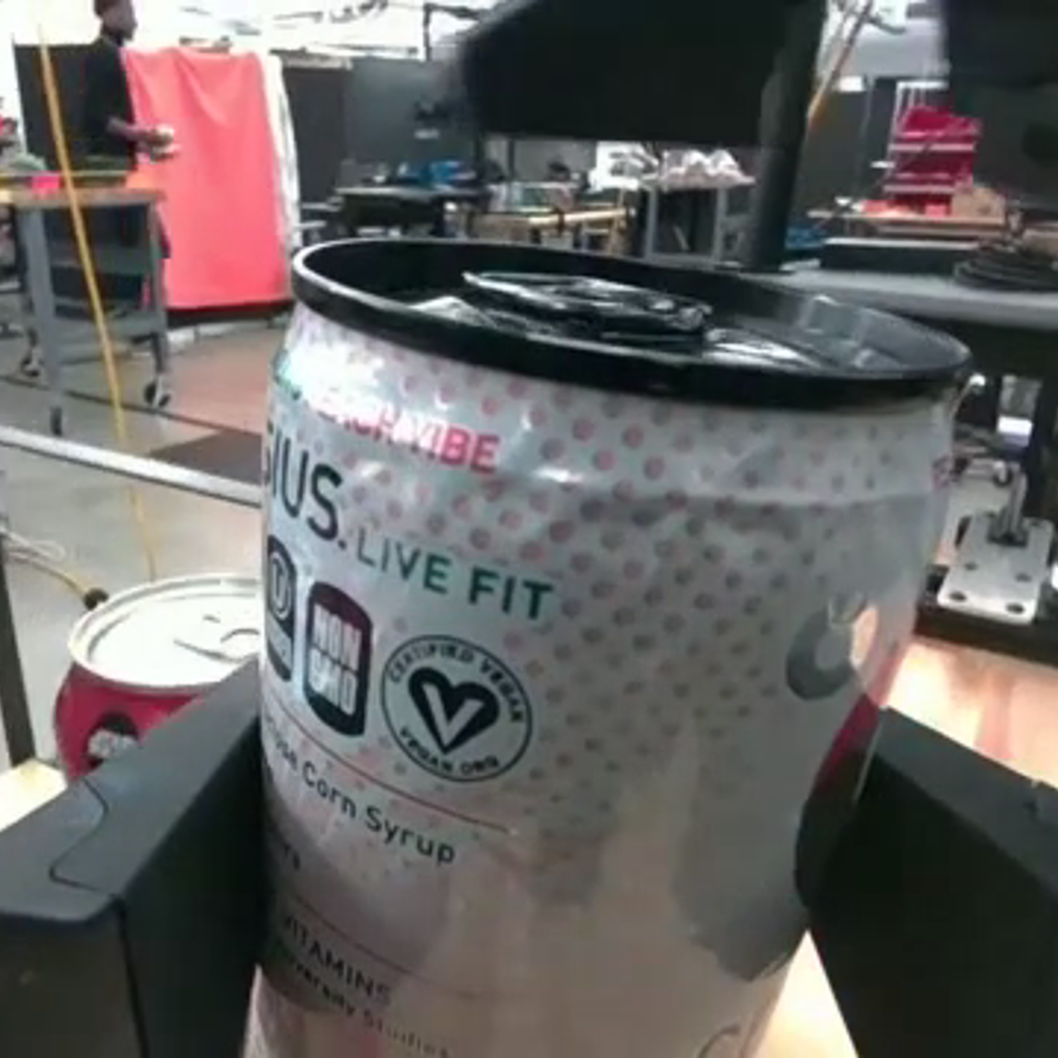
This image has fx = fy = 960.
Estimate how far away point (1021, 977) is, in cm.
6.4
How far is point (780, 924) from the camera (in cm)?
7.5
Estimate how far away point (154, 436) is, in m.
3.862
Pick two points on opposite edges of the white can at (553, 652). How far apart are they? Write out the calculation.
Actual size ≈ 4.7 cm
Edges: (269, 648), (900, 657)
Size in pixels = √((900 - 269)² + (657 - 648)²) = 631 px
